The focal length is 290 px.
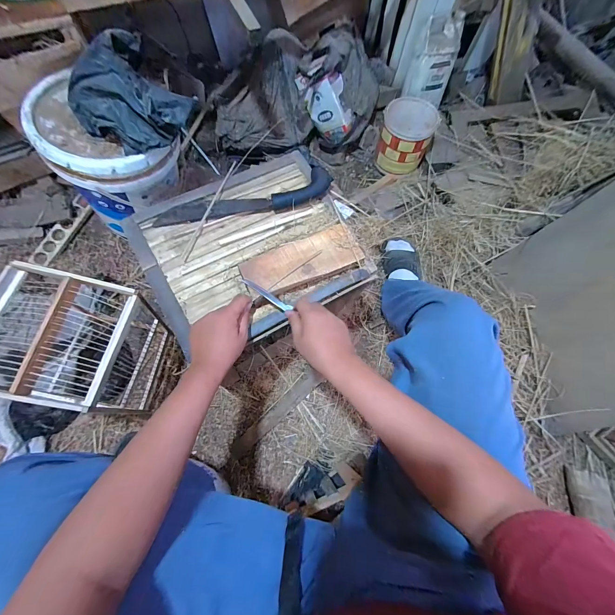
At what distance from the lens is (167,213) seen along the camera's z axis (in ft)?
1.91

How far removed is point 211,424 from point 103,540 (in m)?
0.55

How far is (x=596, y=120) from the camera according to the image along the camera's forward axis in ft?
3.33

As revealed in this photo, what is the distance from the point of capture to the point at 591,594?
0.630 ft

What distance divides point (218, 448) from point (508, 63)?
156.9cm

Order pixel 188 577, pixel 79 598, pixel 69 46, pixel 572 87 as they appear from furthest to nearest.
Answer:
1. pixel 572 87
2. pixel 69 46
3. pixel 188 577
4. pixel 79 598

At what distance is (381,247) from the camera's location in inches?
37.91

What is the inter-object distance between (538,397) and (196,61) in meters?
1.65

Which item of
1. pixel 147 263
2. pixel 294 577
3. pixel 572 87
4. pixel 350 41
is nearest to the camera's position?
pixel 294 577

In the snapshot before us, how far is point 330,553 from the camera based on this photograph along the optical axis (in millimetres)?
381

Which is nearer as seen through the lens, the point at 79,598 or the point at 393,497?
the point at 79,598

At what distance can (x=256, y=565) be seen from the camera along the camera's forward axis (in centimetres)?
35.5

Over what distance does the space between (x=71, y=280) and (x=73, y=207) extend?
1.910 feet

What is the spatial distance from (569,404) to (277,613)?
0.86 m

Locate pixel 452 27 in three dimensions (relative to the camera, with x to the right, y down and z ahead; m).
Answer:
(0.499, -0.962, 1.002)

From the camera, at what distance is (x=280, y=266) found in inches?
21.42

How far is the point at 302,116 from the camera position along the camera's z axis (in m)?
1.04

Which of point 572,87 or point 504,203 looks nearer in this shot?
point 504,203

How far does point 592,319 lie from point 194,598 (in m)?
0.96

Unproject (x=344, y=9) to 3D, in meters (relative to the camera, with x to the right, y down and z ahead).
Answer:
(0.136, -1.097, 1.075)

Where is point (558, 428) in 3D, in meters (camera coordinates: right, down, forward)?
(0.685, 0.331, 0.798)

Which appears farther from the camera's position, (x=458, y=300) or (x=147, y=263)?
(x=147, y=263)

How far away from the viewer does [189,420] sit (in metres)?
0.37
